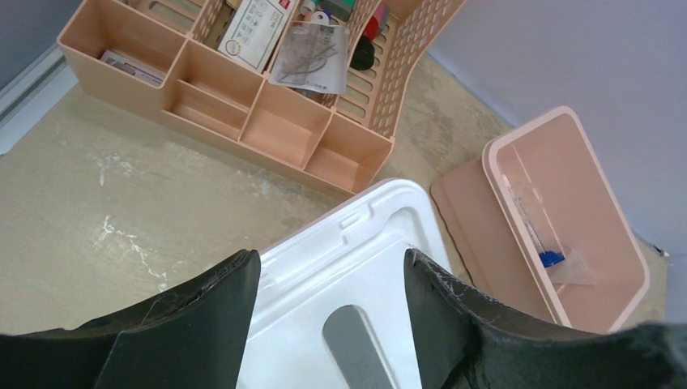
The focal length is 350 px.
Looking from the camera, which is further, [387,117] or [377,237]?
[387,117]

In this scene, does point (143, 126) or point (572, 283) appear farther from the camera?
point (572, 283)

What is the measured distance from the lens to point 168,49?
0.359 metres

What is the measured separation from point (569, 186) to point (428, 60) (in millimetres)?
306

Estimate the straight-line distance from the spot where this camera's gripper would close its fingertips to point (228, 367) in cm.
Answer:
5.7

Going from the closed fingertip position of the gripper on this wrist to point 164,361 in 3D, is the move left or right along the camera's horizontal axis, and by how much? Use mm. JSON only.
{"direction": "left", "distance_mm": 30}

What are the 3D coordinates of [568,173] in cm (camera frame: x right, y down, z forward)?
(33.6, -3.7, 52.8)

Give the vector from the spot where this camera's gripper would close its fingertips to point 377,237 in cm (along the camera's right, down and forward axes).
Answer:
(2.9, 0.4, 10.8)

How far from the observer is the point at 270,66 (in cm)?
38.9

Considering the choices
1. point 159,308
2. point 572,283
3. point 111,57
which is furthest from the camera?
point 572,283

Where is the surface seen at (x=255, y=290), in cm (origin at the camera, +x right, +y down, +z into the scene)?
(-3.8, 3.8, 14.1)

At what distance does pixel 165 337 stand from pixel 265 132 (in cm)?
36.5

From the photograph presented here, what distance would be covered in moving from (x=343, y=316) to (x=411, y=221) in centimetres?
8.7

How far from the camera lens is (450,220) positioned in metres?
0.520

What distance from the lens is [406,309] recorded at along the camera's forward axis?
0.928ft

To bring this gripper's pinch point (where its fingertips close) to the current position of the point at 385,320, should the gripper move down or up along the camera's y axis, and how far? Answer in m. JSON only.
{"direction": "down", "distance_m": 0.070}

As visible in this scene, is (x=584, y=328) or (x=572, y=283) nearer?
(x=584, y=328)

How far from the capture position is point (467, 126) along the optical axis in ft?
1.983

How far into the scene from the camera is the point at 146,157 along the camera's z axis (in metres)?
0.378

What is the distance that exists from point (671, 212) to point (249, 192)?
0.829 meters

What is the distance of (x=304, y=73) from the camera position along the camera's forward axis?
15.01 inches

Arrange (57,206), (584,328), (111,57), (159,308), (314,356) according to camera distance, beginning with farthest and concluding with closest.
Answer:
(584,328) > (111,57) > (57,206) > (314,356) > (159,308)

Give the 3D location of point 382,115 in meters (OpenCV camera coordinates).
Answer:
(0.046, -0.111, 0.472)

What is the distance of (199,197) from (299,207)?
0.387 ft

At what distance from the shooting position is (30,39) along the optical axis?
0.358 metres

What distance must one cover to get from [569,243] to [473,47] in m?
0.360

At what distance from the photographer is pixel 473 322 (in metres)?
0.072
